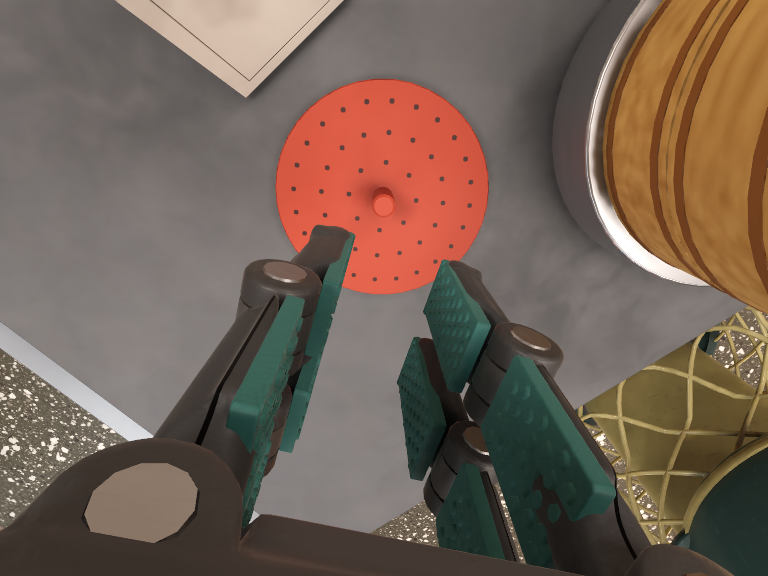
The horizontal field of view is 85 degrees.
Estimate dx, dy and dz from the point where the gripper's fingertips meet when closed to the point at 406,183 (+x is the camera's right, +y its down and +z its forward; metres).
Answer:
(0.017, -0.083, 0.144)

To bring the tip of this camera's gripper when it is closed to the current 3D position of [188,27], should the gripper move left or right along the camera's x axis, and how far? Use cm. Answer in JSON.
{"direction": "left", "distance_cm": 8.8}

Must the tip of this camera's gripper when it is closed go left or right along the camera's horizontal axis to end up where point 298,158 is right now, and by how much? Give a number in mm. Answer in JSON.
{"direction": "left", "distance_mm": 52}

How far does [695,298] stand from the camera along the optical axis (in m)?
0.312

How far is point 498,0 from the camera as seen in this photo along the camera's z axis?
9.33 inches

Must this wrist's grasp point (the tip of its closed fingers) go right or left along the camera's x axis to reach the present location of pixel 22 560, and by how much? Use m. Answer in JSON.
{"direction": "left", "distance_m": 0.021}

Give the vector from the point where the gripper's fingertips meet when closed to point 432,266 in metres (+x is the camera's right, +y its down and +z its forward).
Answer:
(0.036, -0.030, 0.166)

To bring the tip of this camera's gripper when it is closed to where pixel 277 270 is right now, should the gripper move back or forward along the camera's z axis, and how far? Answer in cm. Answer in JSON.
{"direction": "back", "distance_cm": 4.3}

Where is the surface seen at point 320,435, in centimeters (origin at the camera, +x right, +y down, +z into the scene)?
(-5.4, 12.5, 35.4)

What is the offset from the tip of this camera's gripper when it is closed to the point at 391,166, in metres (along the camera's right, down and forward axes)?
(0.007, -0.093, 0.139)

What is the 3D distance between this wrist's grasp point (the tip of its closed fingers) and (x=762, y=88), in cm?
14.2

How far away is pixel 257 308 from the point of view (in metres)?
0.079

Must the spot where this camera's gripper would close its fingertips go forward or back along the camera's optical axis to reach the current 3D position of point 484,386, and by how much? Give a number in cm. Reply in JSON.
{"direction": "back", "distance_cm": 3.5}

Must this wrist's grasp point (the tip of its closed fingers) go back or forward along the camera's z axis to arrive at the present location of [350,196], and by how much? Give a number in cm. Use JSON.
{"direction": "forward", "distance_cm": 14.6}

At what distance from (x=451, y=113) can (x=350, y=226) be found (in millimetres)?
95

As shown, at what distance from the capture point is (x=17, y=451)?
1.399m

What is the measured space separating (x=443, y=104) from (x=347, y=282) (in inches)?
5.18

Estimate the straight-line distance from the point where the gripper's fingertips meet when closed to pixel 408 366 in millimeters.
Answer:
21

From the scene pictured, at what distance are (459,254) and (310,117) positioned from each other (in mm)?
131

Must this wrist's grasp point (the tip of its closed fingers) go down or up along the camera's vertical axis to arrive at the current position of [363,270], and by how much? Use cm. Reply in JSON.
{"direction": "up", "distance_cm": 2.8}
